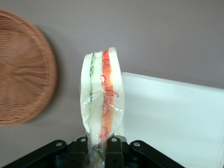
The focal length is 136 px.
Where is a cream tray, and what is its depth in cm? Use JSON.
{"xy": [175, 119], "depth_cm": 40.0}
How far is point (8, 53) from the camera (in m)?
0.372
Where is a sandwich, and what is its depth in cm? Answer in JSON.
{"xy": [101, 94], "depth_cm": 14.9}
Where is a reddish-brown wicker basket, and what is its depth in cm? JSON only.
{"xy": [24, 70], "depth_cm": 37.6}
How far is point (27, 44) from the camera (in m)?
0.366
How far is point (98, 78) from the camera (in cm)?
16.3
